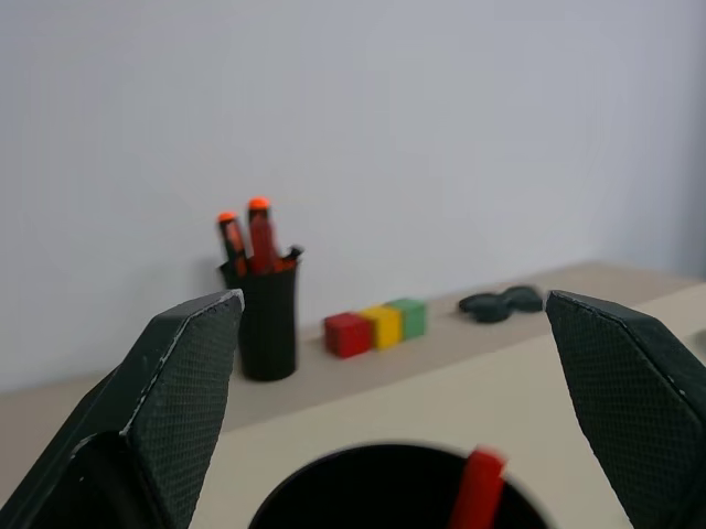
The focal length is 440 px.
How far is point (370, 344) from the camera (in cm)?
53.3
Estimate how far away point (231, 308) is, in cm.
9.5
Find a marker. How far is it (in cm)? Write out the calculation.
Location: (477, 504)
Edges: (460, 486), (499, 497)
Size in the image = √((499 − 460)² + (497 − 486)²) = 41 px
True size ≈ 1.3 cm
Distance = focal length × true size / size in the image = 440 × 1.3 / 41 = 14.0 cm
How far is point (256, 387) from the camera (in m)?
0.451
